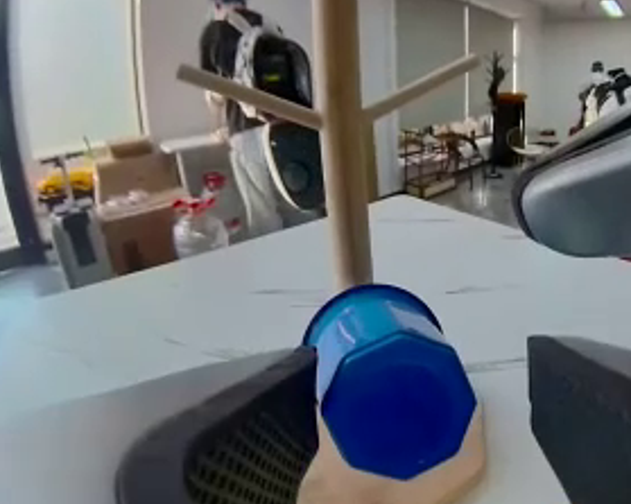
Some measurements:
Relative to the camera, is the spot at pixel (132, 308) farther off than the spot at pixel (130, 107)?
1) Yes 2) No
2
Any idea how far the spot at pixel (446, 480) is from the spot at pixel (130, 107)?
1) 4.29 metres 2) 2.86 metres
2
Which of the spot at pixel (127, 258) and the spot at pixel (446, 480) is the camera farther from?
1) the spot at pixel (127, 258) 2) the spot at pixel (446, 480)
1
